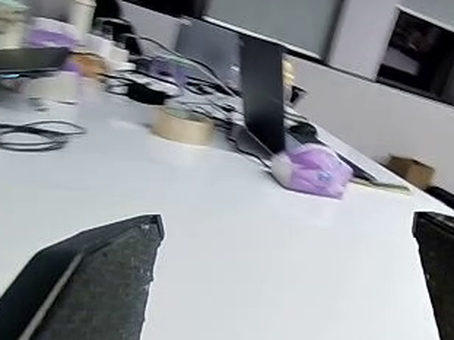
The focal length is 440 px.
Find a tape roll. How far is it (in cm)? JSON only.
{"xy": [177, 124], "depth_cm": 81.3}
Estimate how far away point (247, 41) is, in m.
1.016
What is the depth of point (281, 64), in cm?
85.6
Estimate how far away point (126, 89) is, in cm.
107.3
